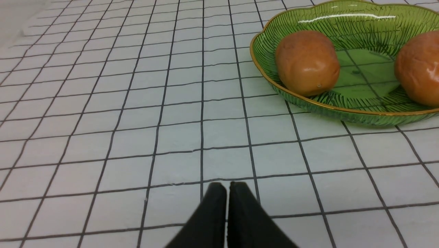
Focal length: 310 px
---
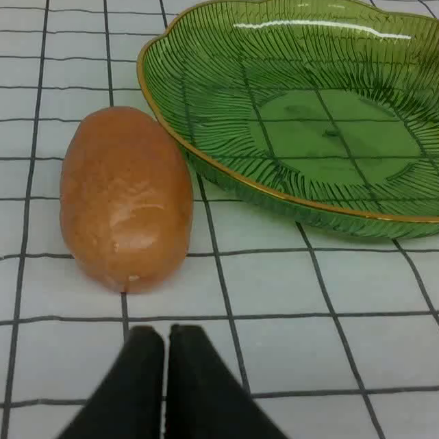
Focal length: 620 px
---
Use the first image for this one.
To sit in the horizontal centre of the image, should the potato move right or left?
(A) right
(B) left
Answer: (B)
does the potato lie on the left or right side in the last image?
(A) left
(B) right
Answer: (A)
